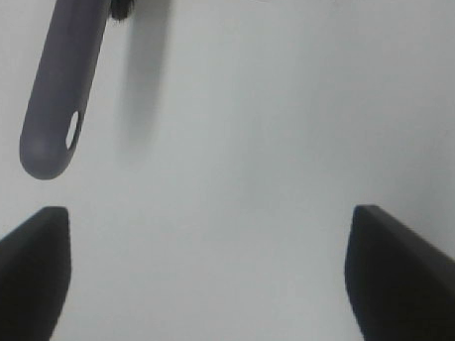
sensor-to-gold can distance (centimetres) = Gold can not found.
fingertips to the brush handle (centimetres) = 18
